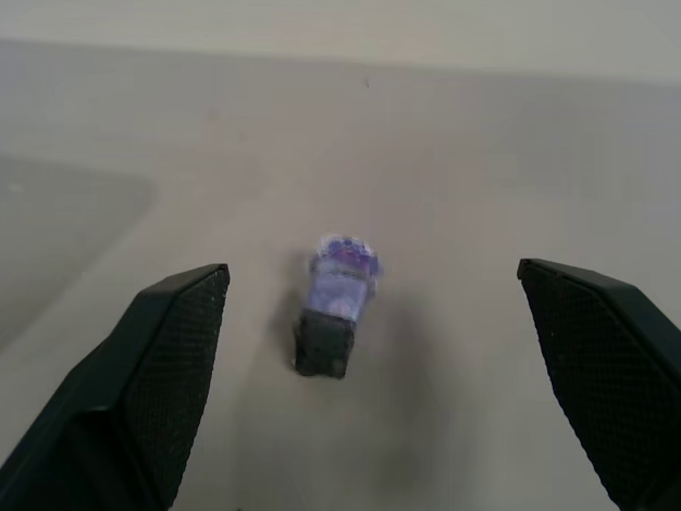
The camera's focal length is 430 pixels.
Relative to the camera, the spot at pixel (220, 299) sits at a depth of 9.8 centimeters.
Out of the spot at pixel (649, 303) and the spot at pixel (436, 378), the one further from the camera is the spot at pixel (436, 378).
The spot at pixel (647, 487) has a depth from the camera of 6.1 centimeters.
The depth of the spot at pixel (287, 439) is 11.1 centimeters.
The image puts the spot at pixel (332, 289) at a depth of 13.2 centimeters.
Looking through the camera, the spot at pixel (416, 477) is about 10.6 centimeters away.
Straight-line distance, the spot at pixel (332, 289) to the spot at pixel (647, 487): 8.8 centimeters.
